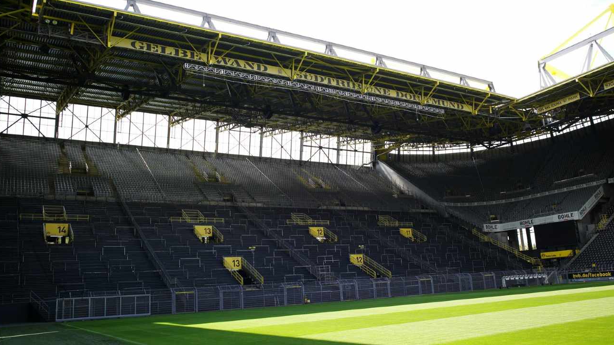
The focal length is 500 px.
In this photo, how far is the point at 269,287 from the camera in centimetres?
3126

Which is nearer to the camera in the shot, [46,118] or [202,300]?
[202,300]

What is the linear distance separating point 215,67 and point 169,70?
10.9 feet

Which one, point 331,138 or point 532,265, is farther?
point 331,138

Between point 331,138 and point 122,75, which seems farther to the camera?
point 331,138

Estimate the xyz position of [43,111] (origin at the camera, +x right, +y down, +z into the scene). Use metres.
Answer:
(-24.54, -5.70, 46.96)

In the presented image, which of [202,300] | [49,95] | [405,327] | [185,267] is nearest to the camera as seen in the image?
[405,327]

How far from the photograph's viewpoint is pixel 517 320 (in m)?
14.8

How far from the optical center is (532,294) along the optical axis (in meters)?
27.5

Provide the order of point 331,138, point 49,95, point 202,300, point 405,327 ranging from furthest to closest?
point 331,138
point 49,95
point 202,300
point 405,327

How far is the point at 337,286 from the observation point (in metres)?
32.6

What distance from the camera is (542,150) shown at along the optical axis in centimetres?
5855

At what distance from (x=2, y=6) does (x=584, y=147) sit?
53.2 metres

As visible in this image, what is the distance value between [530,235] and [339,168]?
76.2ft

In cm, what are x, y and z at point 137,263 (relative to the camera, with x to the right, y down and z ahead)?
(-1093, 587, 3260)

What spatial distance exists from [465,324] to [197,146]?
144ft

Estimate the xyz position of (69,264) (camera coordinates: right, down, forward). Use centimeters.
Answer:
(-1437, 557, 3045)

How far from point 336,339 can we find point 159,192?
34.5m

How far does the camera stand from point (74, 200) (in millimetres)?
39623

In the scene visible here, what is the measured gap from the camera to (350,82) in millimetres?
37194

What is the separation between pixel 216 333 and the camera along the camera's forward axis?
16.5 m

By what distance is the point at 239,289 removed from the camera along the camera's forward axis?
97.7 feet

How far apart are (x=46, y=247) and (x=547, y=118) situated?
146 feet
